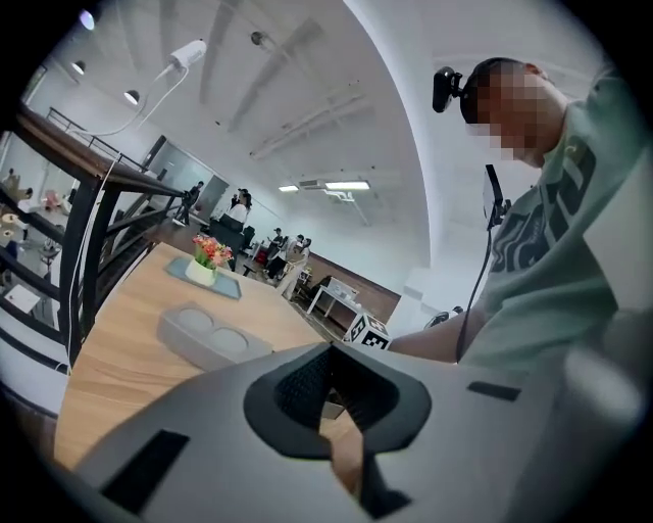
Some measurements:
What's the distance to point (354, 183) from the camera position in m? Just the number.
2.78
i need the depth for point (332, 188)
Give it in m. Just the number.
3.35
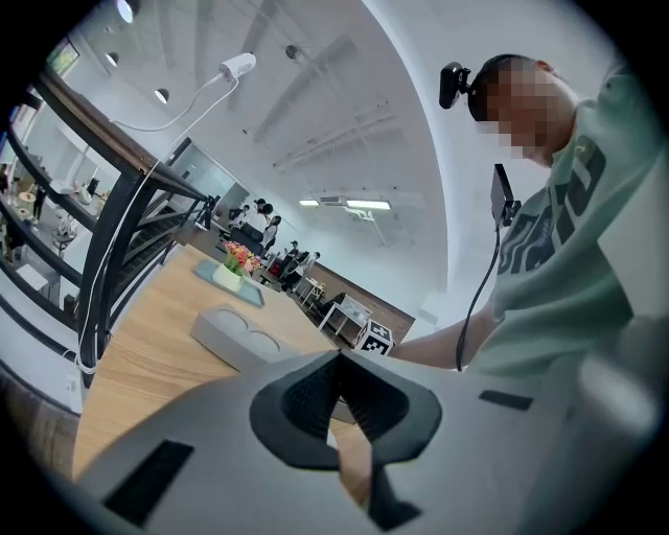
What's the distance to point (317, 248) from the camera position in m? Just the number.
5.61
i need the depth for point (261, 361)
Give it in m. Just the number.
0.27
